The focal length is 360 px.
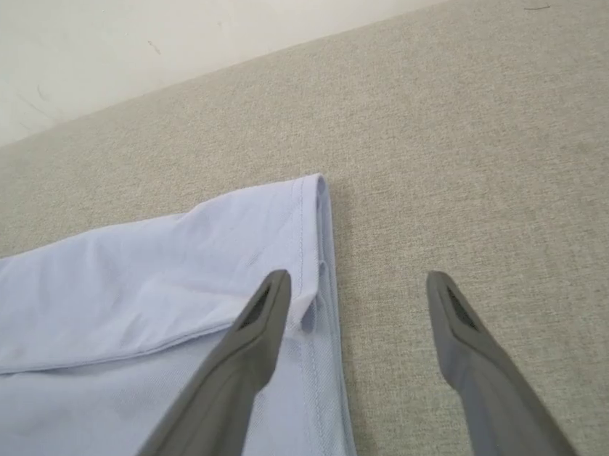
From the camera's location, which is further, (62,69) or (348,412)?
(62,69)

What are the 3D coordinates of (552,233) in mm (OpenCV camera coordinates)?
(130, 3, 171)

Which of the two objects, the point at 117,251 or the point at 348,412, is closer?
the point at 348,412

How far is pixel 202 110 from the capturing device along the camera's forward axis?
364mm

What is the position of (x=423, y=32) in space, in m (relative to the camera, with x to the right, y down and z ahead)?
(0.108, -0.180, 0.318)

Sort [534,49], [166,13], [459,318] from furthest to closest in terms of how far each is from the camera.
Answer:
[166,13], [534,49], [459,318]

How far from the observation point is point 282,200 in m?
0.229

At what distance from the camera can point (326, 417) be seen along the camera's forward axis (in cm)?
16.4

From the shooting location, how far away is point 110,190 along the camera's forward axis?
335 mm

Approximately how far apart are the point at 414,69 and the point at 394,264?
17.9cm

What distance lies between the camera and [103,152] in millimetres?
386

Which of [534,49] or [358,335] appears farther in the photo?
[534,49]

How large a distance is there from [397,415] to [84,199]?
316 millimetres

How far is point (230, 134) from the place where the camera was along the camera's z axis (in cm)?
31.8

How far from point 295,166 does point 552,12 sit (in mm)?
257

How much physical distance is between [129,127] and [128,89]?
263mm

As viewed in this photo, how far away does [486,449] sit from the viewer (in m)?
0.060

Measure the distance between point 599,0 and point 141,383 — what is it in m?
0.449

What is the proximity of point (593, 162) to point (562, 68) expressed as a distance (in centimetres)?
9.3

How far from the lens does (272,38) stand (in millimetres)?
523

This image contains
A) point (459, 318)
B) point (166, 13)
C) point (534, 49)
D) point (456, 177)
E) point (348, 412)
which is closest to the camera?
point (459, 318)

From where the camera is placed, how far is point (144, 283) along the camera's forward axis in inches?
9.84

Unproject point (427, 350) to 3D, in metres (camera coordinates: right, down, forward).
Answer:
(0.060, 0.060, 0.167)
